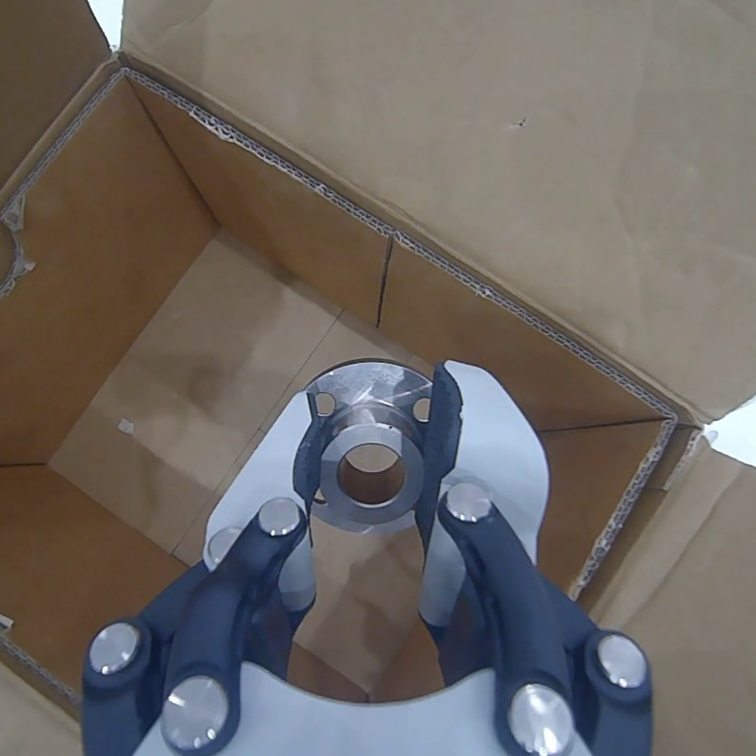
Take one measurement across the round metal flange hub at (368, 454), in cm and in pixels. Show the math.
Physical span ≈ 5.1 cm
Edges: (368, 360), (368, 531)
Span in the image = 531 - 360 = 171 px
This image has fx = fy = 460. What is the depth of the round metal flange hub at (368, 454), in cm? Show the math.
Distance = focal length × physical span / span in the image = 460 × 5.1 / 171 = 13.7 cm
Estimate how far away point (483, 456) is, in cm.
10.0
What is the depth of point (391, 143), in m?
0.161
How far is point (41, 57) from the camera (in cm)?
16.5
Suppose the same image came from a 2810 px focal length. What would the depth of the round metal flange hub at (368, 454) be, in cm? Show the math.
Distance = focal length × physical span / span in the image = 2810 × 5.1 / 171 = 83.8 cm
